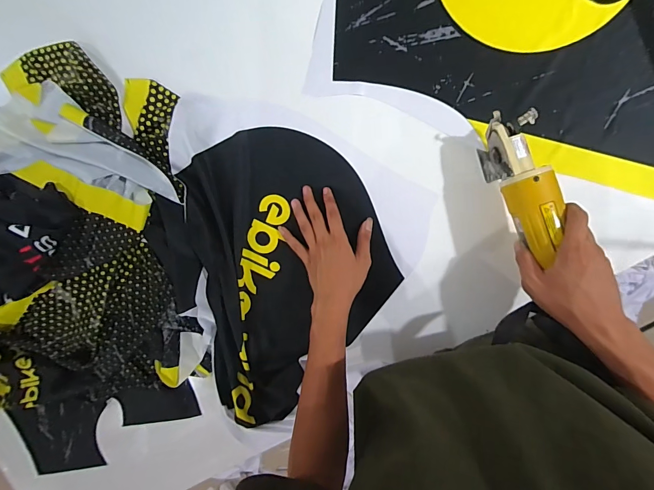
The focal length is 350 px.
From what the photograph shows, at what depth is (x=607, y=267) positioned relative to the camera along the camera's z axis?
401mm

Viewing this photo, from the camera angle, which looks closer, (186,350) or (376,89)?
(376,89)

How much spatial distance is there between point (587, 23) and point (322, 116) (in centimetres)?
37.1

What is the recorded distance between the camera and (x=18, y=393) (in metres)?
0.640

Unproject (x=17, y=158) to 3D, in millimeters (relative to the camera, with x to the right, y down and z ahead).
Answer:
(-513, -144, 587)

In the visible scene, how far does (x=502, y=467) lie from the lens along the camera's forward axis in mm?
248

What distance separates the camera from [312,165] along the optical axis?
0.538 metres

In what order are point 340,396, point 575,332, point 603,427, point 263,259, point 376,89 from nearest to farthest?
point 603,427
point 575,332
point 340,396
point 376,89
point 263,259

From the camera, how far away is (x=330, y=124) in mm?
528

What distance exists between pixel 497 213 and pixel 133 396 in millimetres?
693

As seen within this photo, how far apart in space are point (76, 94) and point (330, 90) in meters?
0.406

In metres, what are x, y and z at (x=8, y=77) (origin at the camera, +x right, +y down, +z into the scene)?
(-0.529, -0.279, 0.587)

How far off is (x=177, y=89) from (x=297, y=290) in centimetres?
36.7

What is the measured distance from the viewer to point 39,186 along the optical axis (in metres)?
0.543

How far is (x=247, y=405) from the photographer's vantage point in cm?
58.9

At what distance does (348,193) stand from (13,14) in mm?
756

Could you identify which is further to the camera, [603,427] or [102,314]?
[102,314]

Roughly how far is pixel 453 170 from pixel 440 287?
0.177 metres

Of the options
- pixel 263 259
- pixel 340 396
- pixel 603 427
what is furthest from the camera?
pixel 263 259

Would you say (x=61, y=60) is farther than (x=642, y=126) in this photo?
Yes

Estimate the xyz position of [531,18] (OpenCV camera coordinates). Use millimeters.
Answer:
(276, -306, 479)

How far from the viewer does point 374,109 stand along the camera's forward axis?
20.34 inches

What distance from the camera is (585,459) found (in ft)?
0.790
